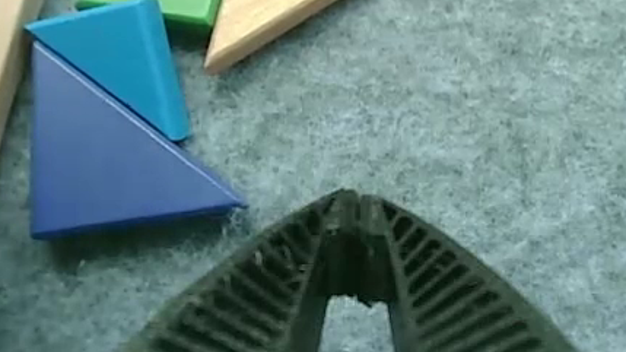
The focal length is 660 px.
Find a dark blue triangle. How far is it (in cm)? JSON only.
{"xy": [102, 170], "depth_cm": 14.8}
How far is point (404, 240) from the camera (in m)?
0.11
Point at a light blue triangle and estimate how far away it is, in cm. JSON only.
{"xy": [116, 43], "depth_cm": 15.5}
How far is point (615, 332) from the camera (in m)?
0.15
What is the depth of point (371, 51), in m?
0.17
